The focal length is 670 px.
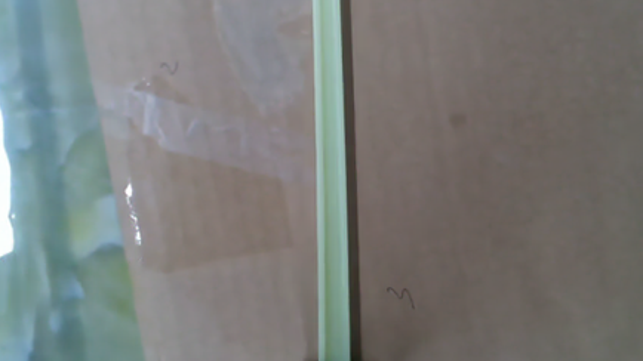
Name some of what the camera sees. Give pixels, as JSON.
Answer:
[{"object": "handle", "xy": [331, 154]}]

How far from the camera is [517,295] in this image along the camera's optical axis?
0.851 feet

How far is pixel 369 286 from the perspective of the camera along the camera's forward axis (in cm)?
26.0

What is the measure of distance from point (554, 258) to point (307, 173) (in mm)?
102

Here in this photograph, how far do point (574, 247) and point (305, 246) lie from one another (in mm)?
105

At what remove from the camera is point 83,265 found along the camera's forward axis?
26.8 centimetres

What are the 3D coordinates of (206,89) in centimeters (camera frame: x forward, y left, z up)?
(26.0, 4.4, 3.5)

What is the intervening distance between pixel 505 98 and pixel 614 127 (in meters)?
0.044

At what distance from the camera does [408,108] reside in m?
0.257

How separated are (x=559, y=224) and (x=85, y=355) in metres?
0.194

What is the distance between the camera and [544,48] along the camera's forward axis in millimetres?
256

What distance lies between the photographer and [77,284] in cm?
26.8

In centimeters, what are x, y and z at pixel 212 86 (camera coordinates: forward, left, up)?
(26.0, 4.2, 3.6)

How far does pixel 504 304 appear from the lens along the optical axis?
0.260m

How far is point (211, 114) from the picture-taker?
26.0 centimetres
